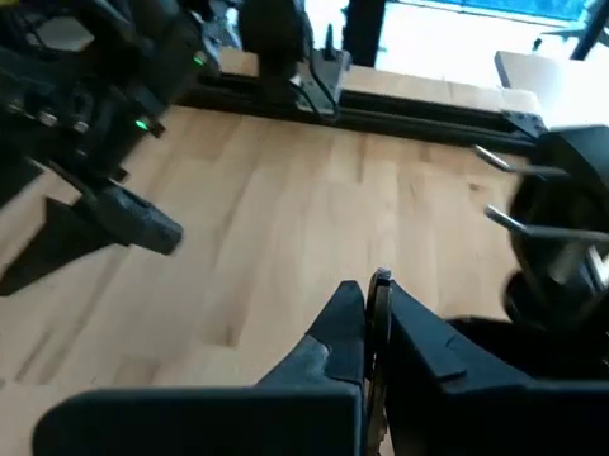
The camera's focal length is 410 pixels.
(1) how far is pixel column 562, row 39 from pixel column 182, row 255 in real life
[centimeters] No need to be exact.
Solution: 313 cm
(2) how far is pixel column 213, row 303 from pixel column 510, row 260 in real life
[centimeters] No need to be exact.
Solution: 31 cm
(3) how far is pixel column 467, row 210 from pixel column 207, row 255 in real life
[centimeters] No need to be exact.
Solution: 30 cm
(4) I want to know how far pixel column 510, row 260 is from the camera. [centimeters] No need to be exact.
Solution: 42 cm
